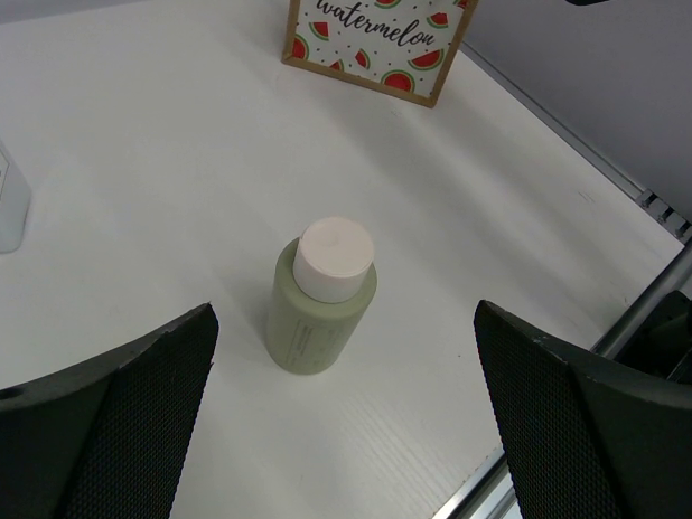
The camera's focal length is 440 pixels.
Query: Is it the case that the spot at pixel (x=12, y=81) lies farther from the camera than the spot at pixel (x=348, y=253)?
Result: Yes
Query: Along the viewing direction, how far away is the spot at pixel (x=15, y=124)? A rough figure will do. Tell me briefly.
Result: Roughly 427mm.
Query: Range to the spot at pixel (x=138, y=294)? A rough figure will do. Tell me briefly.
Result: 365mm from the camera.
Query: In terms of depth, which comes first from the camera: the spot at pixel (x=167, y=463) or the spot at pixel (x=284, y=9)? Answer in a sentence.
Result: That's the spot at pixel (x=167, y=463).
Query: Estimate the camera's range to the spot at pixel (x=582, y=218). A rough figure will do. Tell me briefly.
Result: Maybe 522mm.
Query: I'd like to know the distance between the spot at pixel (x=15, y=124) and the spot at pixel (x=12, y=81). A rough figure will do. Tell me briefly.
Result: Estimated: 65mm.
Query: What's the straight distance from the spot at pixel (x=582, y=218) over to the spot at pixel (x=348, y=253)? A rough figure will do. Tell me briefly.
Result: Just about 397mm.
